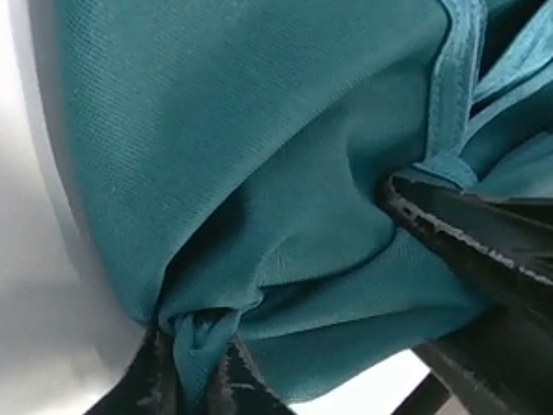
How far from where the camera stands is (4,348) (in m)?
0.118

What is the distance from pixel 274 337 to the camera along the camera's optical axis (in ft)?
0.540

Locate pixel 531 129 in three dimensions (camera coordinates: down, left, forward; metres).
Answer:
(-0.021, -0.068, 0.205)

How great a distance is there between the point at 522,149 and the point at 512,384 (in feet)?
0.212

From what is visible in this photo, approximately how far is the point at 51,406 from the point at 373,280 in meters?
0.076

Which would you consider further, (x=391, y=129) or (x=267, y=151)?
(x=391, y=129)

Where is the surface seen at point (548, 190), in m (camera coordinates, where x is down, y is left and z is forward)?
(-0.004, -0.069, 0.194)

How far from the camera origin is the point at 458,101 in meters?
0.162

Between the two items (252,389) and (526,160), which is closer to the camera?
(252,389)

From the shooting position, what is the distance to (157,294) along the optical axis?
132 mm

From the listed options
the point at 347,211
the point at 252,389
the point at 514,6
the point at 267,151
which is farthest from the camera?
the point at 514,6

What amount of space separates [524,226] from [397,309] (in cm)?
3.3

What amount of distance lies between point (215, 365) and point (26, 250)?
0.035 metres

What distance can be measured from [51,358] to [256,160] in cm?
5.2

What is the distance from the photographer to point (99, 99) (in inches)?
4.25

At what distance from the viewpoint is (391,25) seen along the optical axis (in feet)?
0.442

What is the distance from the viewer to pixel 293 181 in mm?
143

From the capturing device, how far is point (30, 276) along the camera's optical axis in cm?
11.6

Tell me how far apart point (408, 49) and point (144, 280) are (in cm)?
6.6

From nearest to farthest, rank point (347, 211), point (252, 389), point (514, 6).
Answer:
point (252, 389)
point (347, 211)
point (514, 6)

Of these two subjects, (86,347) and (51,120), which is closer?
(51,120)

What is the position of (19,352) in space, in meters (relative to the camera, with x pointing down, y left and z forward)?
(0.025, 0.045, 0.120)

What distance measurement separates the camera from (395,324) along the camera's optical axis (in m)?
0.171
